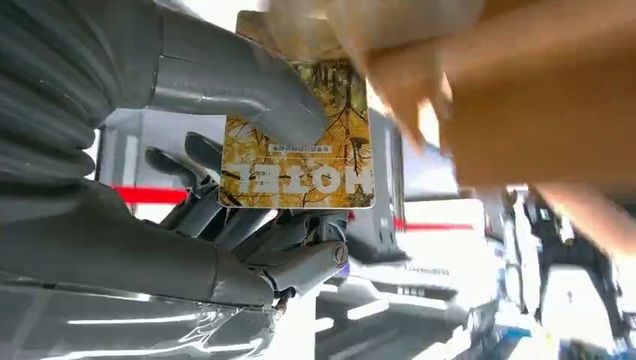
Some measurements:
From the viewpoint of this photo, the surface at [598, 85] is 14 centimetres away.
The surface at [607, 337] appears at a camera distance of 152 centimetres.
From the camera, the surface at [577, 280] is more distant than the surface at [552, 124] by 146 centimetres.
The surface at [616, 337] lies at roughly 152 centimetres from the camera.
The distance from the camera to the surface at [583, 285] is 159 centimetres.
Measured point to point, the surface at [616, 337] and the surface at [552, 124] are 203 centimetres apart.
